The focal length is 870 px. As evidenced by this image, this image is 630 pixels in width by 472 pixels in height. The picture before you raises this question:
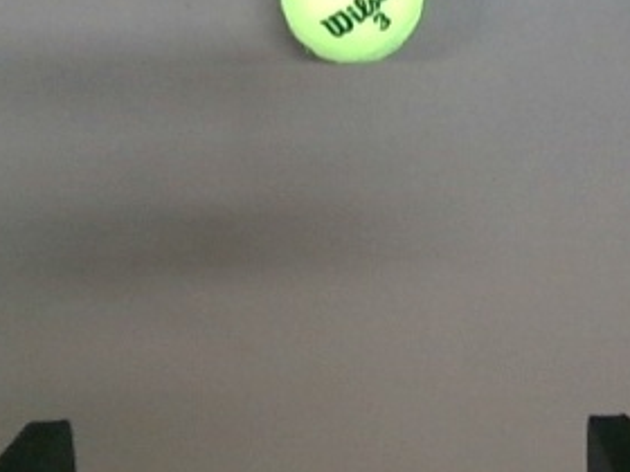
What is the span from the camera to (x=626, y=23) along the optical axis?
42.2 cm

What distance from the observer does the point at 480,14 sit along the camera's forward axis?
425 millimetres

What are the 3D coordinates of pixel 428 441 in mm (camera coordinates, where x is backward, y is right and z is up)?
(-501, 64, -114)

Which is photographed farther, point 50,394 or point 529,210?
point 50,394

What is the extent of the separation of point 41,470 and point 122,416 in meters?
0.371

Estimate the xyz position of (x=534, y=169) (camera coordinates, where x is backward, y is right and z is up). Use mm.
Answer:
(-449, 115, 35)

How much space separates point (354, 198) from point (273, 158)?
47 mm

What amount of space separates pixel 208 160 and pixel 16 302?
130mm

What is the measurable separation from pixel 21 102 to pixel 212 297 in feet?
0.464

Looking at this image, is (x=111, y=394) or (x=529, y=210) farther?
(x=111, y=394)

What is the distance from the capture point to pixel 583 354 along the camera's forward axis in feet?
1.576

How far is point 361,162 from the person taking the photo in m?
0.453

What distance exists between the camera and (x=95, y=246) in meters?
0.474

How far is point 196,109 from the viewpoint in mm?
448

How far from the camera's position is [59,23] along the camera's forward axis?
437 millimetres

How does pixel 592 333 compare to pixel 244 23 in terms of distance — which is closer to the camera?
pixel 244 23

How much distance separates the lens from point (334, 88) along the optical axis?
0.441m

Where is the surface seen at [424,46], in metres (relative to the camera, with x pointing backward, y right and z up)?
(-0.432, 0.055, 0.096)

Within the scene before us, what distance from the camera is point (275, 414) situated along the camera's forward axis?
1.640 ft

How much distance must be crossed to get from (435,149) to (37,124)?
20.5cm

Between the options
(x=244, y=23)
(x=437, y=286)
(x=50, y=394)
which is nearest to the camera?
(x=244, y=23)

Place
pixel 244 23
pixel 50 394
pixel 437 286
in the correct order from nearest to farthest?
pixel 244 23
pixel 437 286
pixel 50 394

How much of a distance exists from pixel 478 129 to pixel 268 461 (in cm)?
22.0
